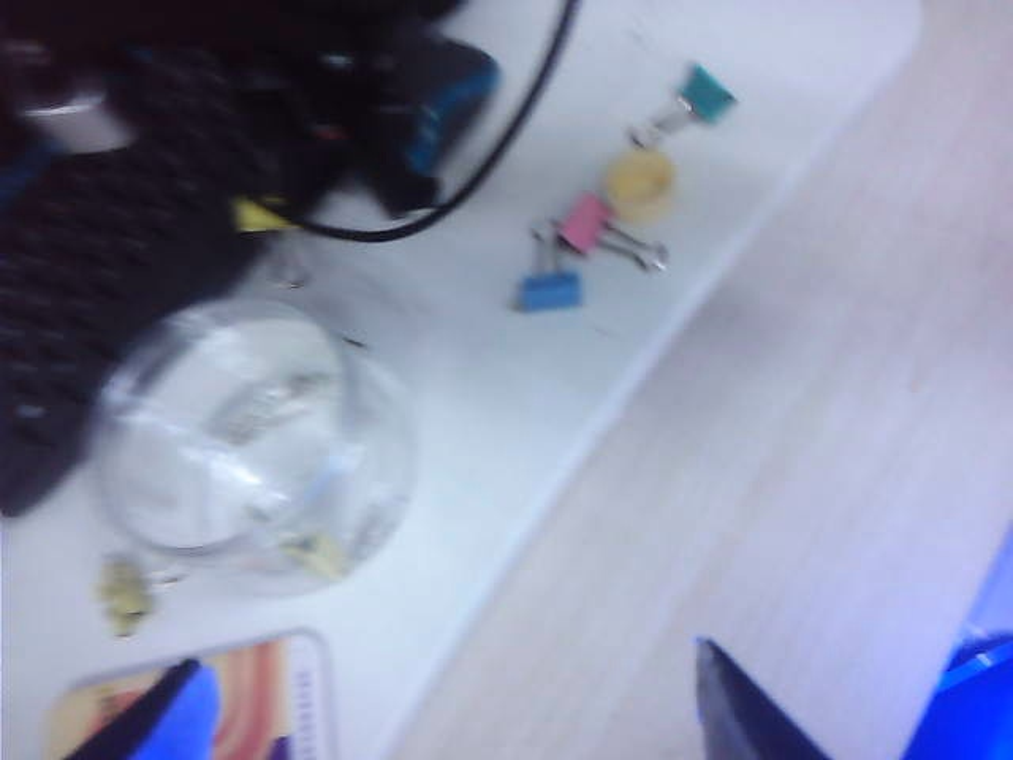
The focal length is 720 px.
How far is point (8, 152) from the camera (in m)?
0.395
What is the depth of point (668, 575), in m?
0.319
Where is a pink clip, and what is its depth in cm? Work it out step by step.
Position in the image: (581, 228)
Edges: (570, 244), (602, 201)
Size in the image = sqrt((602 - 570)**2 + (244 - 201)**2) = 54 px
Real size ~ 2.6 cm
Distance from the camera = focal length * real size / size in the image = 720 * 2.6 / 54 = 34.7 cm
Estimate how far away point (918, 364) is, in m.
0.338
